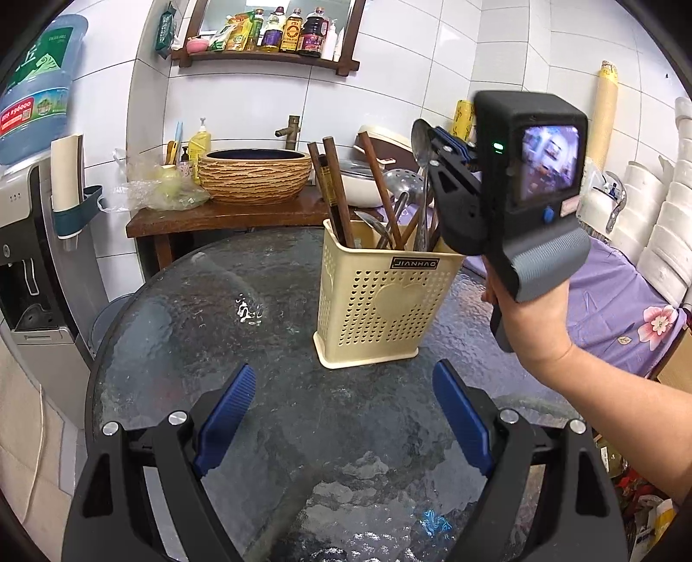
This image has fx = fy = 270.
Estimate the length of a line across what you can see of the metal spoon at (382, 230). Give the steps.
True size ≈ 4.8 cm
Edge pixels: (360, 210), (395, 243)
Size in the image = √((395 − 360)² + (243 − 210)²) = 48 px
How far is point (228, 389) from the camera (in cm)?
9.1
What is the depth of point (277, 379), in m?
0.280
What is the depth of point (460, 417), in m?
0.084
